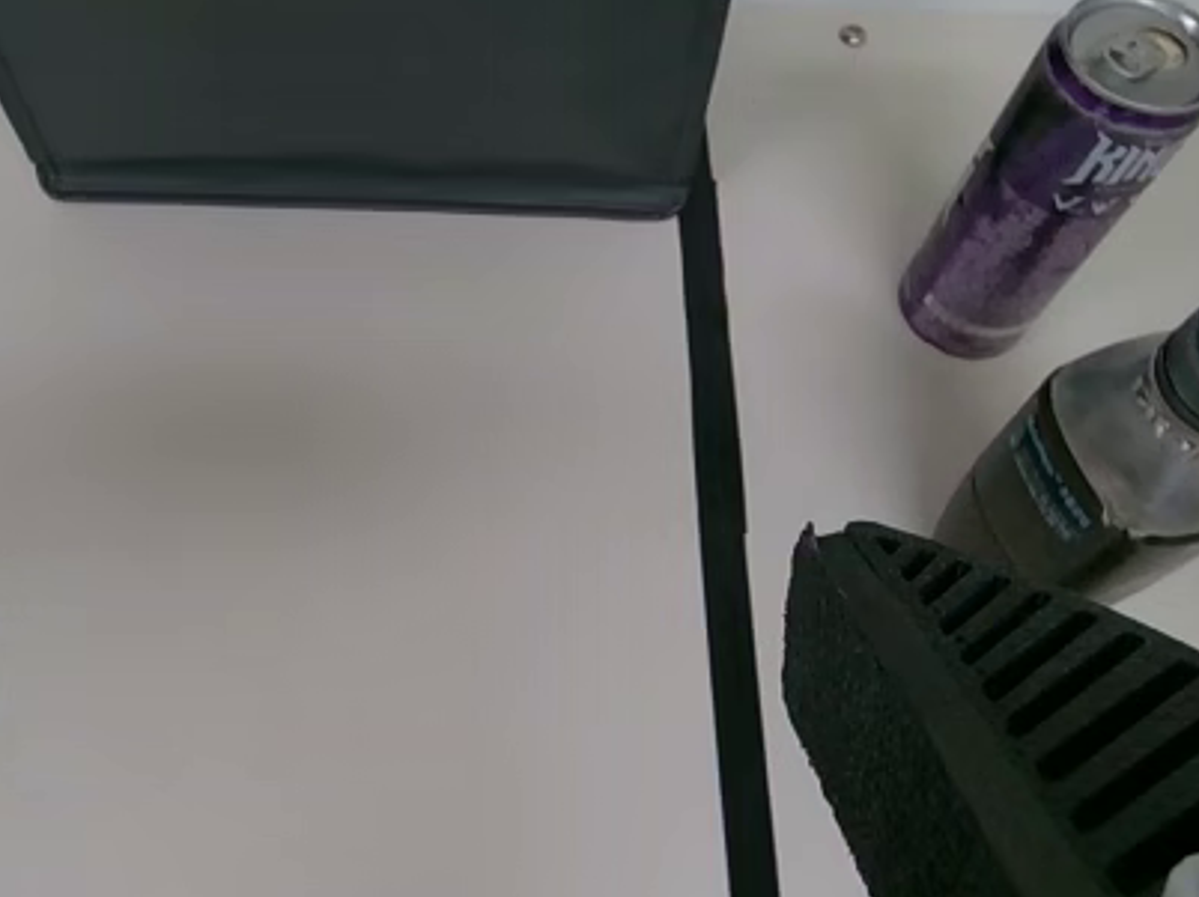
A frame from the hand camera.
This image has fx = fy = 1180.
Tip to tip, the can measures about 6 inches.
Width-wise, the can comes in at 2 inches.
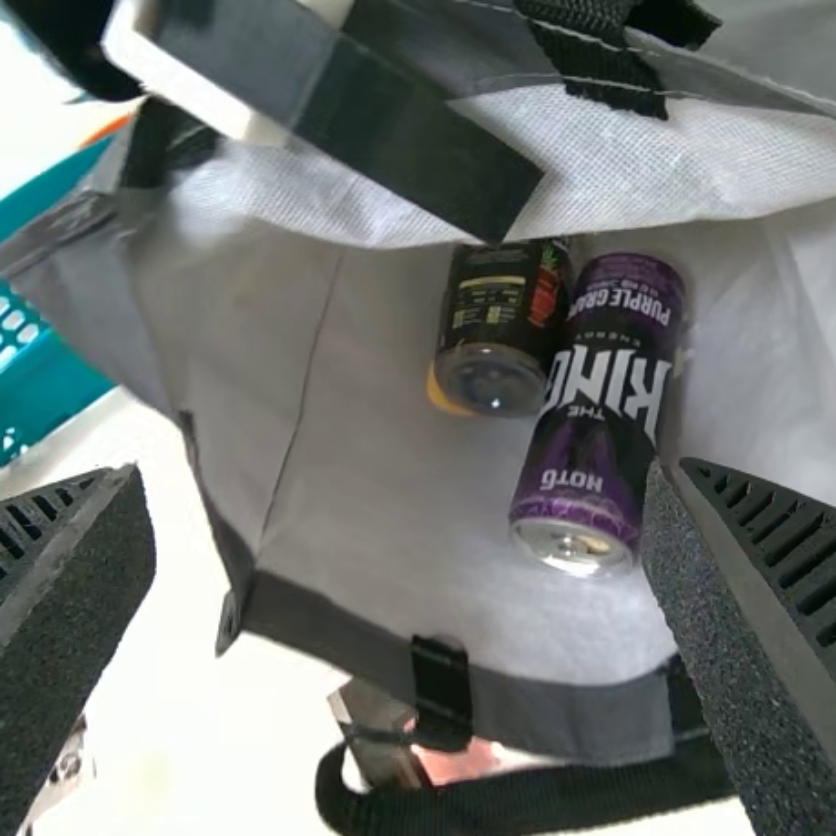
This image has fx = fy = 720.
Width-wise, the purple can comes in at 2 inches.
